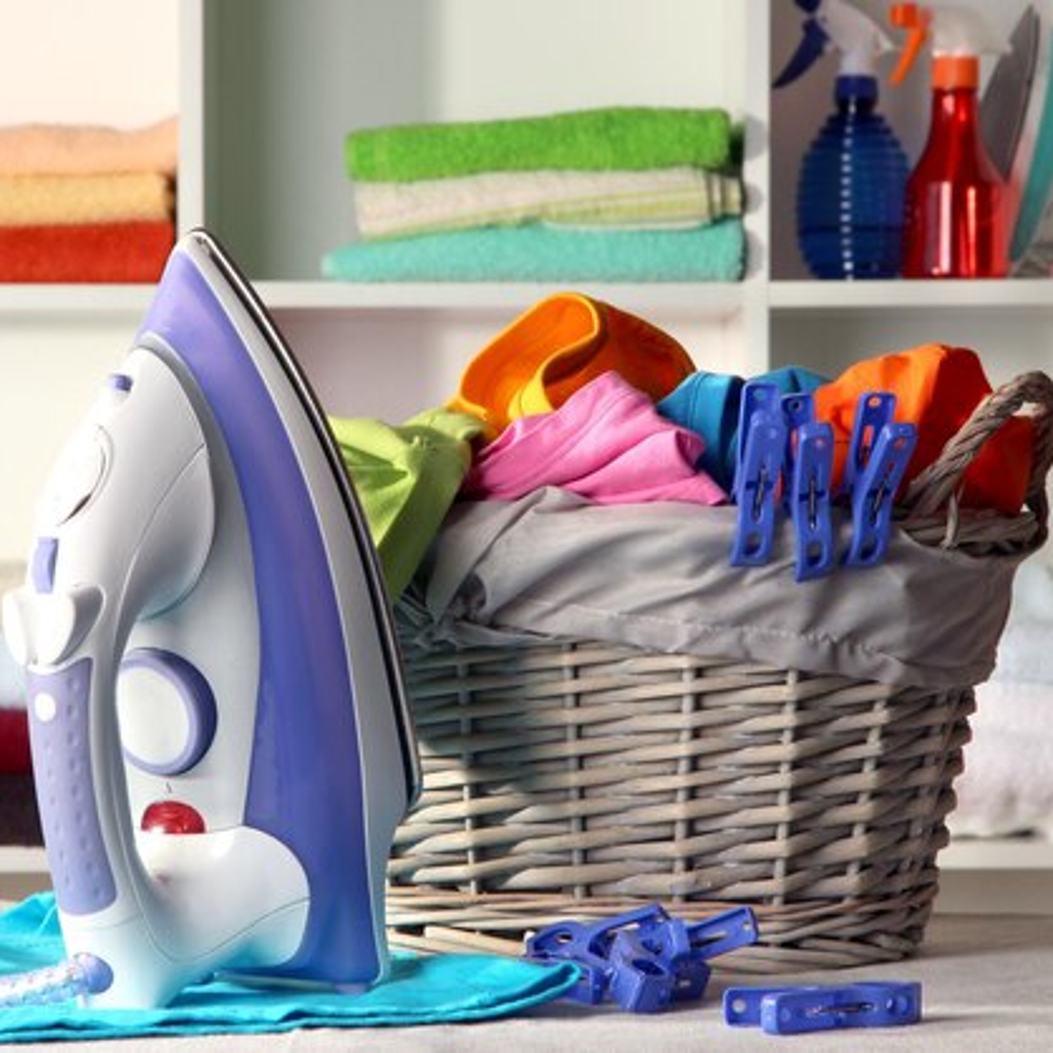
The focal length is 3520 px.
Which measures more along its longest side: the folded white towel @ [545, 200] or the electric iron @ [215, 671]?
electric iron
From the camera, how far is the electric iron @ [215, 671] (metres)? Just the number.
1.43
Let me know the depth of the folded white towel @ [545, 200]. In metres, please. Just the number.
2.27
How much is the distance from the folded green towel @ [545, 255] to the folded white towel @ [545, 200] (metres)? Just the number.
0.04
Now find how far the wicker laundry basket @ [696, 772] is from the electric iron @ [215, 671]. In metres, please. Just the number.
0.21
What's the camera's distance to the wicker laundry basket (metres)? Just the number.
1.49
